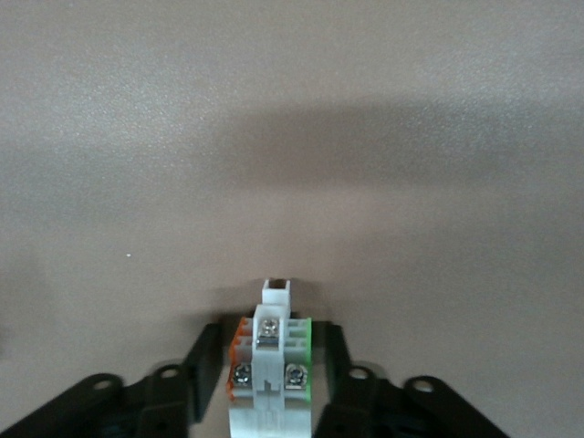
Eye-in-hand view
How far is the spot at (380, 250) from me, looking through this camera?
15 cm

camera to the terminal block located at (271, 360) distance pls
12 cm

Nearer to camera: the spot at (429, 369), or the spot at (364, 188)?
the spot at (364, 188)

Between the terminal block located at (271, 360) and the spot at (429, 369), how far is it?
9 cm

